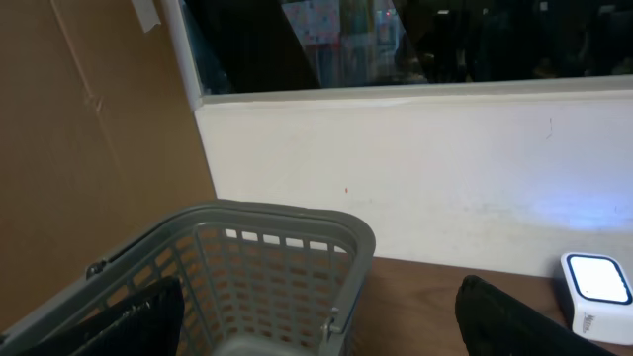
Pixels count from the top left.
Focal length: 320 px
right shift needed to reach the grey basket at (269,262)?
no
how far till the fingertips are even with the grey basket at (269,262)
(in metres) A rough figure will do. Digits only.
0.27
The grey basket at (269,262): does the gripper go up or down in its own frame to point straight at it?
down
